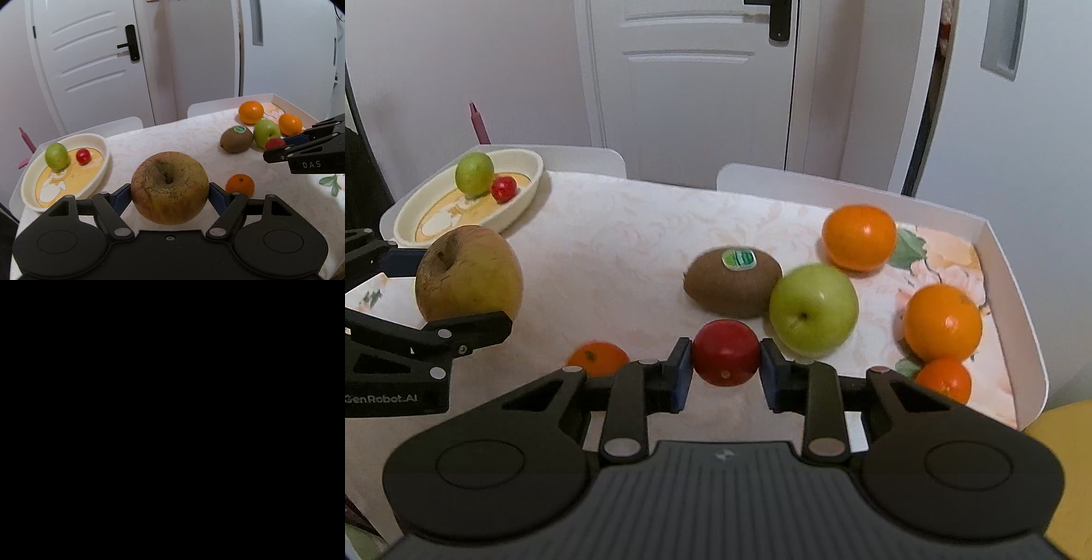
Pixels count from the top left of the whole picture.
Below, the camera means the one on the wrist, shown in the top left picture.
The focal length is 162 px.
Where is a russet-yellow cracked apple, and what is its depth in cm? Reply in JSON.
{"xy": [170, 187], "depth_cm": 12.1}
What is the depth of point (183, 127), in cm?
34.9
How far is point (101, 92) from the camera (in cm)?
107.4
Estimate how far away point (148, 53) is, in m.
0.990
